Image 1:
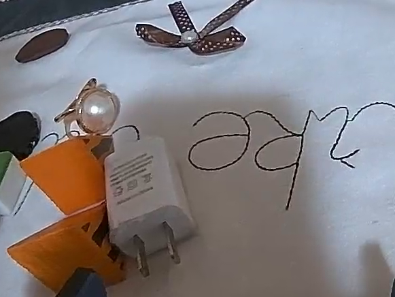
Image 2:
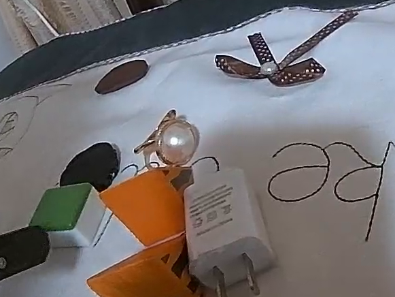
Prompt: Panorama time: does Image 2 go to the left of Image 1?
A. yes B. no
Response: A

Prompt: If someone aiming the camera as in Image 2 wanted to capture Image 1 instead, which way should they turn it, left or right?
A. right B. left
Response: A

